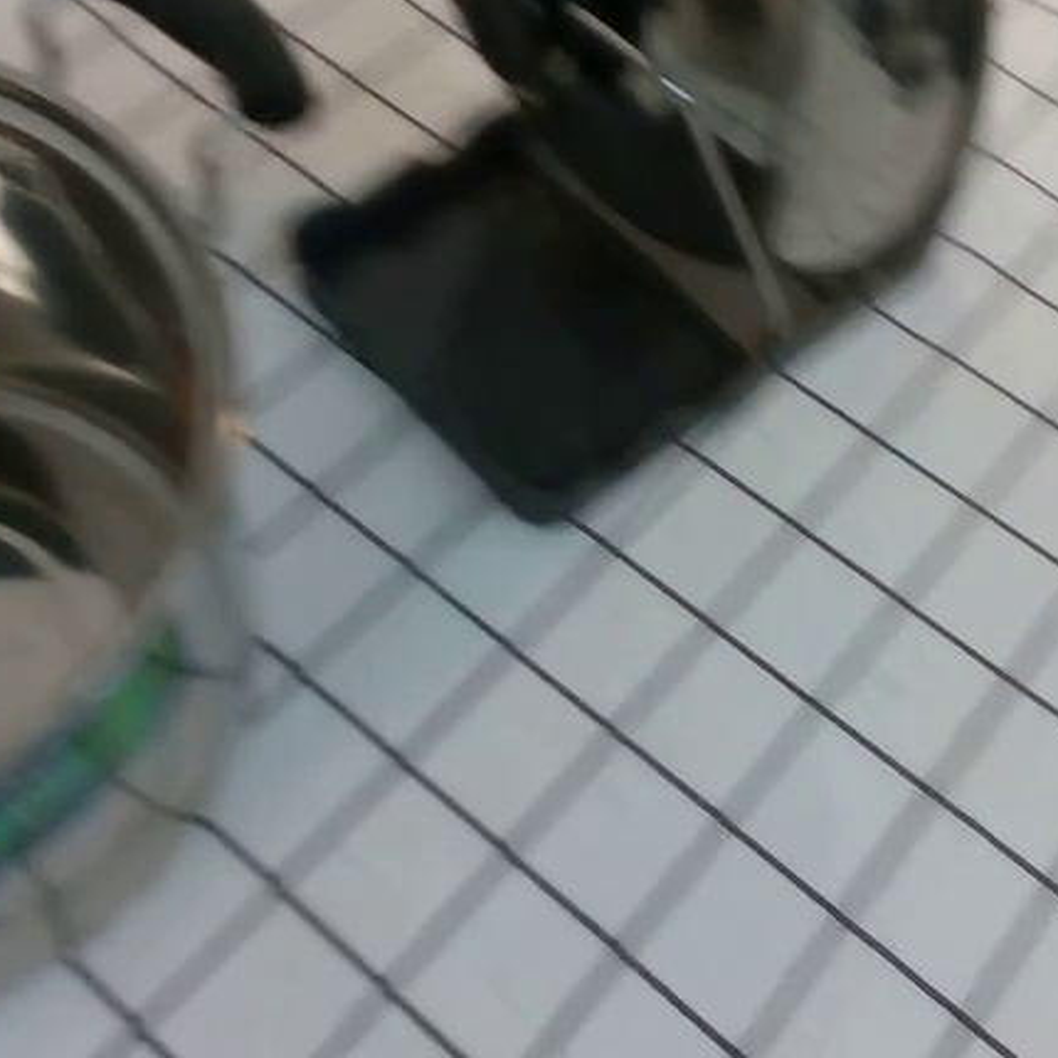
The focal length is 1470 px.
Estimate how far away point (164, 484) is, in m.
0.454
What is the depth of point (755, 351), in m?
0.517
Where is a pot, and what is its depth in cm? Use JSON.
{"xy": [50, 637], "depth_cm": 43.9}
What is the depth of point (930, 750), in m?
0.445
